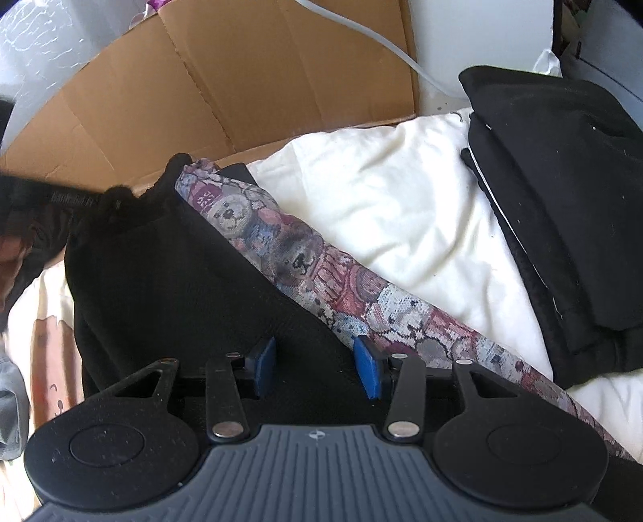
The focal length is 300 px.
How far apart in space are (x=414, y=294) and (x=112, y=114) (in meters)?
0.405

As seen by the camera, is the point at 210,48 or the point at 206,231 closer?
the point at 206,231

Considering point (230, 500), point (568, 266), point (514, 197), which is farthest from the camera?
point (514, 197)

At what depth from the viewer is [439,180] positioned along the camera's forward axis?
21.1cm

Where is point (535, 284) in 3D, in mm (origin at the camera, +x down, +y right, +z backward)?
(7, 132, -147)

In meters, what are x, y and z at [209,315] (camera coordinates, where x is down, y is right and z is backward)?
(0.023, -0.058, -0.150)

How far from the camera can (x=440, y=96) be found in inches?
10.49

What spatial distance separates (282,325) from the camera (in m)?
0.143

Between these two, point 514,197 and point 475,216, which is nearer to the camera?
point 514,197

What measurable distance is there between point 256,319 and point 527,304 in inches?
6.29

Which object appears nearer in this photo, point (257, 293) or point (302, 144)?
point (257, 293)

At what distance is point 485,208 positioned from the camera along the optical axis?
0.194 meters

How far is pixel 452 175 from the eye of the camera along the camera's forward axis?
208 millimetres

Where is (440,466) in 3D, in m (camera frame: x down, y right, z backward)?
(0.037, 0.023, -0.045)

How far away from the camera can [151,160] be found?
1.140 ft

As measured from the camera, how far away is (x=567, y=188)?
0.138 metres

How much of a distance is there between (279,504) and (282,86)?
0.327 metres

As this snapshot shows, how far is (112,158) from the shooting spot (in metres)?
0.338

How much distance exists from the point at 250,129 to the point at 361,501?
0.354 metres

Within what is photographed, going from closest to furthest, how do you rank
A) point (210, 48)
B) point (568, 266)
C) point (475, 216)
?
point (568, 266), point (475, 216), point (210, 48)

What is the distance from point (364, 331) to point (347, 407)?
0.043 metres

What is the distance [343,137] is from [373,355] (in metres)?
0.205

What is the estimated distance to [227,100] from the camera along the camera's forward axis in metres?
0.280
